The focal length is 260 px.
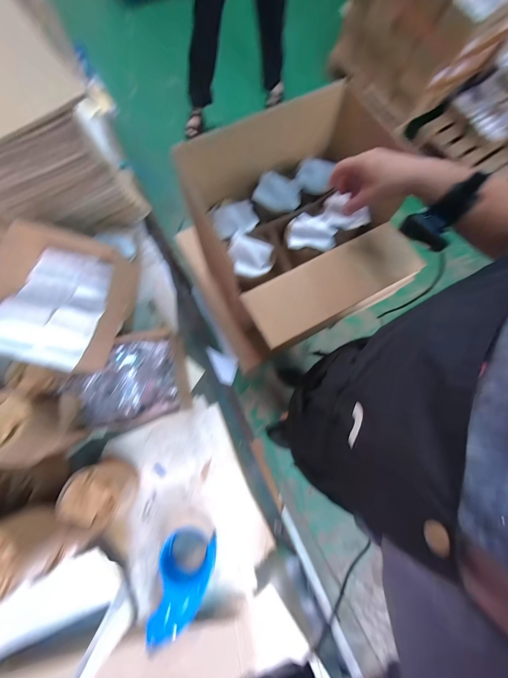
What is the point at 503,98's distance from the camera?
134.7 cm

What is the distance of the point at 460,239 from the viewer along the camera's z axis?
36.7cm

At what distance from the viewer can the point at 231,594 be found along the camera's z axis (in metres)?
0.421

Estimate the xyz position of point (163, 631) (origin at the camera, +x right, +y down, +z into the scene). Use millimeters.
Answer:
(-129, 419, 368)

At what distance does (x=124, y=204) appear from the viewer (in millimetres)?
559

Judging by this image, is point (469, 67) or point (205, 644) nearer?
point (205, 644)

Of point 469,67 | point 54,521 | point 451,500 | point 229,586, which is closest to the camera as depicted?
point 451,500

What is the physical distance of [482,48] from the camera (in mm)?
1318

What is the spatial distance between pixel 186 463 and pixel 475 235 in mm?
591

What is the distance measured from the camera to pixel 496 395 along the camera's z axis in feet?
0.538

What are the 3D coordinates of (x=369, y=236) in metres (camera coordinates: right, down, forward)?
(0.220, -0.195, 0.489)

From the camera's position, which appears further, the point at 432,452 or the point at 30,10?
the point at 30,10

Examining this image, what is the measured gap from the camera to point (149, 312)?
55.5 centimetres

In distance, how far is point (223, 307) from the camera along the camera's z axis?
64.4 cm

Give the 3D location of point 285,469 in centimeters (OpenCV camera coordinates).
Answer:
(14.7, 60.2, 118.7)

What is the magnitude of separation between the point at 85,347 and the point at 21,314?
0.110 m

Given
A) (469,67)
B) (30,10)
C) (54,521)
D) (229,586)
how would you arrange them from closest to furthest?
(54,521), (229,586), (30,10), (469,67)

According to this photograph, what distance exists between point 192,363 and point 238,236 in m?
0.265

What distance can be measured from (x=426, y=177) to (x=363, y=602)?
86.29 inches

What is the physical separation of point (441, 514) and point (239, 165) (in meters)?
0.661

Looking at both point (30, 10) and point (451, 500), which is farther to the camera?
point (30, 10)

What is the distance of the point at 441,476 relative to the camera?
159mm

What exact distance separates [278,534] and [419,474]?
0.388m
